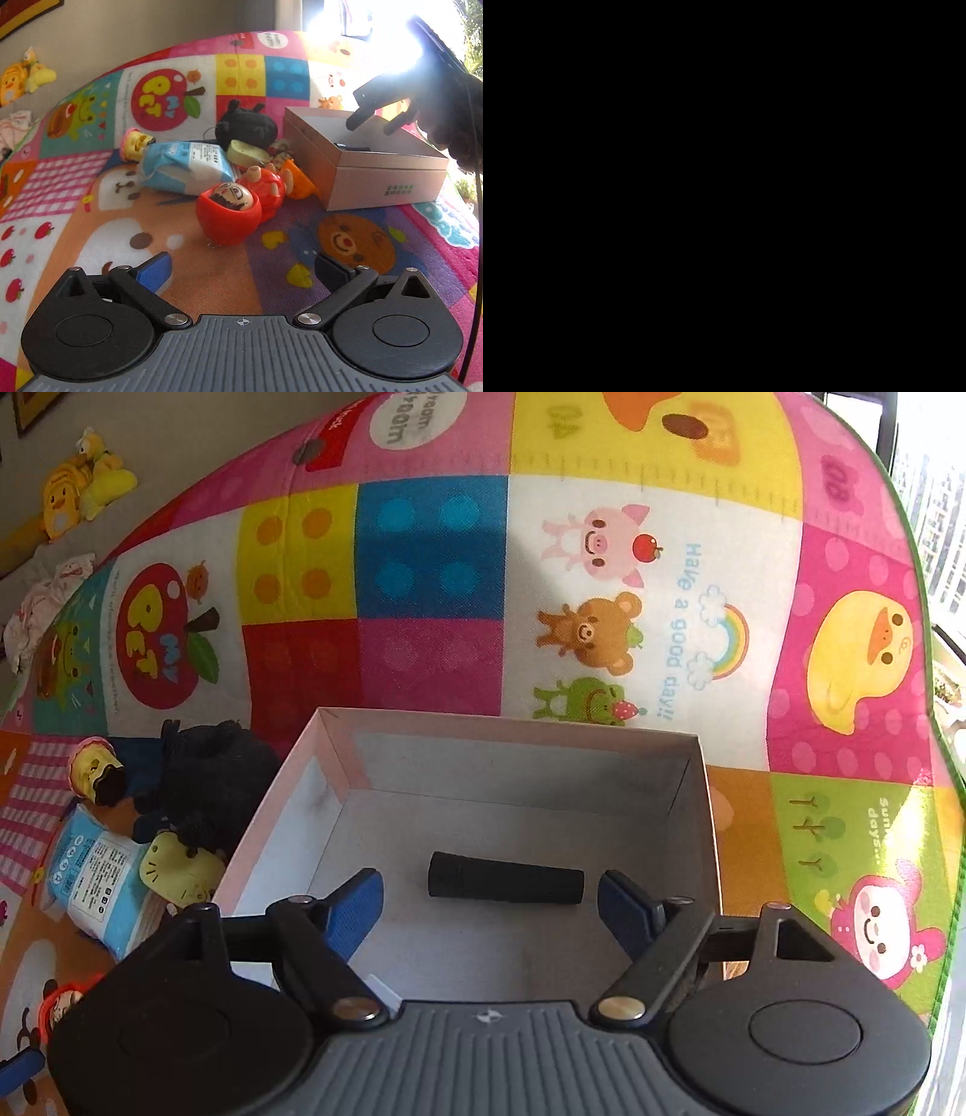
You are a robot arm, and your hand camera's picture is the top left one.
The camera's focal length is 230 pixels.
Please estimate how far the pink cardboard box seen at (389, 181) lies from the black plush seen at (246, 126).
0.195 metres
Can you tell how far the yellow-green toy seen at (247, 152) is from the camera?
0.273 metres
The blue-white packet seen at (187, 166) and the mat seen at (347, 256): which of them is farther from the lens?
the blue-white packet
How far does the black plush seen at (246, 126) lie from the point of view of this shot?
0.294 metres
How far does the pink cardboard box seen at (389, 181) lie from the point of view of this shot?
0.214 metres
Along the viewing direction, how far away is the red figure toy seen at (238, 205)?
0.167 metres
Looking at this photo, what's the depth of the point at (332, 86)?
0.435 metres
